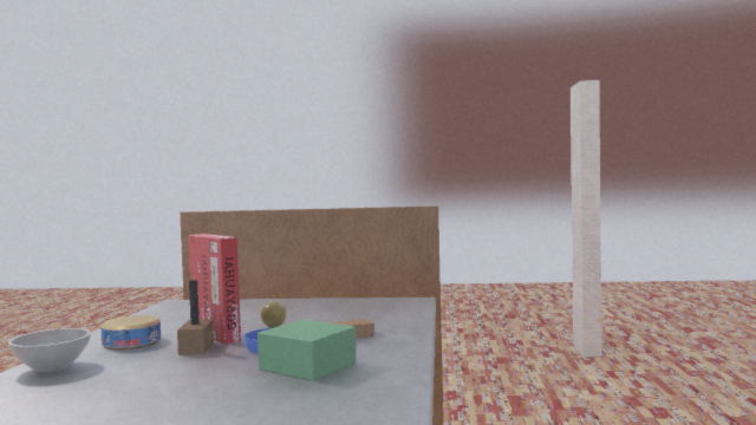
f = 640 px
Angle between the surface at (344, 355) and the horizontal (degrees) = 90
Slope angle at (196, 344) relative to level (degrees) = 90
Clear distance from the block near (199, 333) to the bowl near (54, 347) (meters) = 0.11
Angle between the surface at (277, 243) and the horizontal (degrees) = 90
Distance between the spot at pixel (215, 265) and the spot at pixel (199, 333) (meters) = 0.11
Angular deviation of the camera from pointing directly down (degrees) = 87
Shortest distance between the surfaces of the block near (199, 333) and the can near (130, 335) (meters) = 0.05
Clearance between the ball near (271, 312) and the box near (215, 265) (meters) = 0.06
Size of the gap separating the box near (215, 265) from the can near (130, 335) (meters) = 0.05
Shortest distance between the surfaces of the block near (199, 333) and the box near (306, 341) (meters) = 0.12
